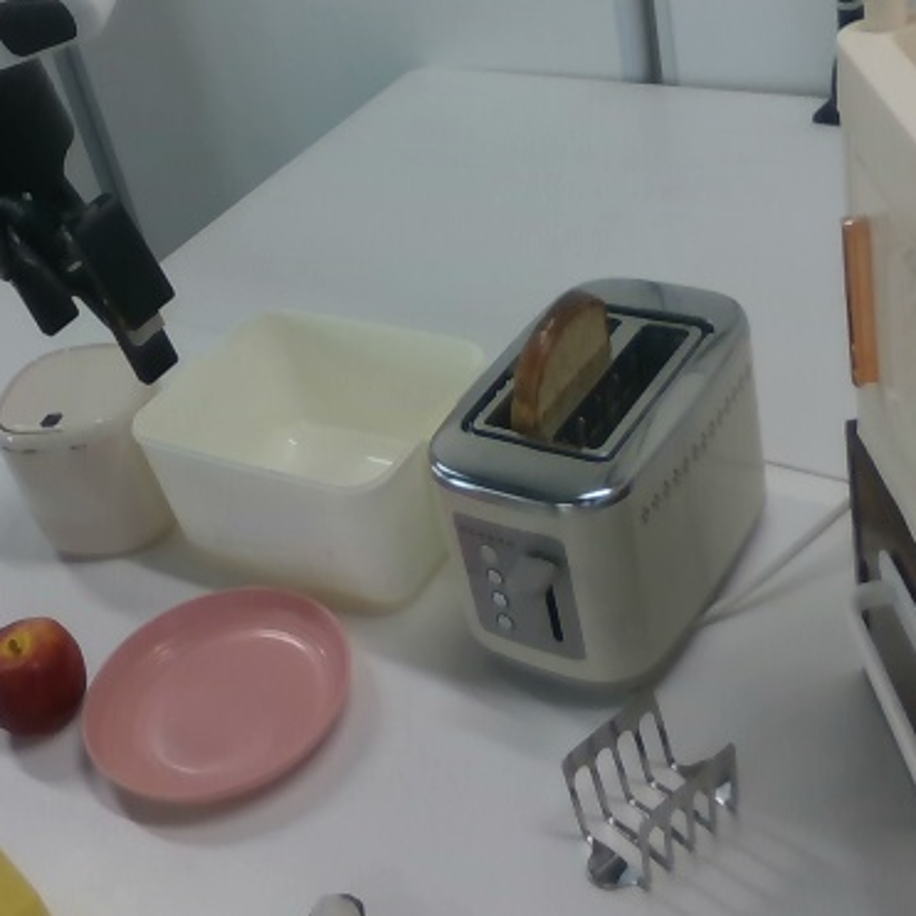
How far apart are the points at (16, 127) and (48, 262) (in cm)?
6.8
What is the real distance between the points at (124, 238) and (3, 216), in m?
0.076
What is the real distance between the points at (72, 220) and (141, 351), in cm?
8.2
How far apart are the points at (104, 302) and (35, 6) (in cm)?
14.3
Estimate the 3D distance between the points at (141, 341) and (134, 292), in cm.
2.5
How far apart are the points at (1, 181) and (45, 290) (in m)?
0.127
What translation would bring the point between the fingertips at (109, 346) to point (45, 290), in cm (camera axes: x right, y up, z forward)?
-3.6, 2.9, 1.7
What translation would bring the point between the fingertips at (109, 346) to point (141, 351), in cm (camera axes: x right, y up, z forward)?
2.4, -0.2, -5.3
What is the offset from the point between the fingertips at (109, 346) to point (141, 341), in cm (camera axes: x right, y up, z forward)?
2.5, 0.2, -5.8
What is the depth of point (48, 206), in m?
0.669
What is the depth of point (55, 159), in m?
0.667
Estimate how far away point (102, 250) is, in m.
0.656
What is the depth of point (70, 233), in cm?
65.0
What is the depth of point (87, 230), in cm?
65.0
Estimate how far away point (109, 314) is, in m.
0.687
